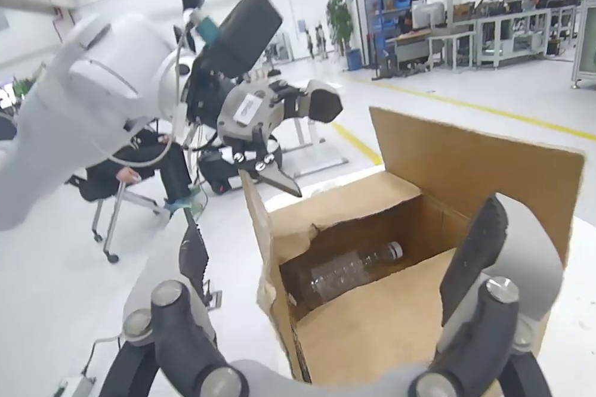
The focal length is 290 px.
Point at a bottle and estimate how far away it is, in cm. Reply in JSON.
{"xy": [329, 281], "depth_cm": 45.1}
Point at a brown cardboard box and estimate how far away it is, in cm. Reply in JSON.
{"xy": [439, 174], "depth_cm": 35.1}
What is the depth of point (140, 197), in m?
2.098
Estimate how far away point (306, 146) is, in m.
2.916
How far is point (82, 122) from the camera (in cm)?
32.4
